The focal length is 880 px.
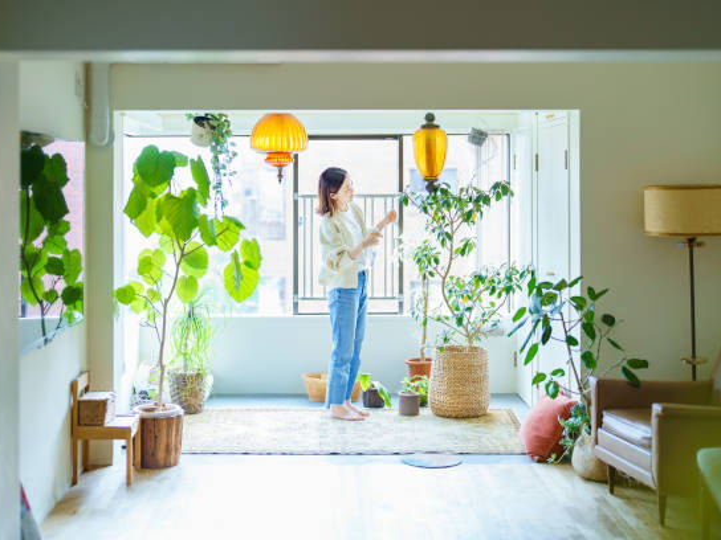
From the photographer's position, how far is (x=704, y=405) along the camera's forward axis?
13.3 ft

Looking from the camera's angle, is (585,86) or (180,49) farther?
(585,86)

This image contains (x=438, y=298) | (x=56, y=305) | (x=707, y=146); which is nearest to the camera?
(x=56, y=305)

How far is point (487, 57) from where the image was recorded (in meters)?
2.67

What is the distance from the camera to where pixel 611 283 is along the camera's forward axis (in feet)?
15.2

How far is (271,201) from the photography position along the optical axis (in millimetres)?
7015

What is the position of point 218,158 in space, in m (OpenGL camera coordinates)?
(-0.95, 0.75, -5.86)

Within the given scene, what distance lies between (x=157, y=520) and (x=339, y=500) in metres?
0.83

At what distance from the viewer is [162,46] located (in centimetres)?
257

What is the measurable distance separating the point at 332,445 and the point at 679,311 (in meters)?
2.06

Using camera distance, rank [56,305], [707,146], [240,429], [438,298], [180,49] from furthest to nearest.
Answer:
[438,298] > [240,429] > [707,146] > [56,305] > [180,49]

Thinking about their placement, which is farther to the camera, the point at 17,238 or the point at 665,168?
the point at 665,168

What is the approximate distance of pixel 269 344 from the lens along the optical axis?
652 centimetres

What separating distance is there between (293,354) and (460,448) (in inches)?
76.0

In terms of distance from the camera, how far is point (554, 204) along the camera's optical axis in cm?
515

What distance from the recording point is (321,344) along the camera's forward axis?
6.54 m

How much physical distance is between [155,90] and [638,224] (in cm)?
264

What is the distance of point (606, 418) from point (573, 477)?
1.57 feet

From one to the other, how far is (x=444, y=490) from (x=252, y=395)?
8.40 ft

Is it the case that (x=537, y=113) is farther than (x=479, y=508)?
Yes

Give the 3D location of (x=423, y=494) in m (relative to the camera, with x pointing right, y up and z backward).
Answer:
(0.30, -1.07, -4.18)

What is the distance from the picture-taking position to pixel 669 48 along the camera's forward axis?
8.44 feet

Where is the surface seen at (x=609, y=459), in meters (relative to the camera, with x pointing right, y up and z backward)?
(1.16, -0.89, -4.08)
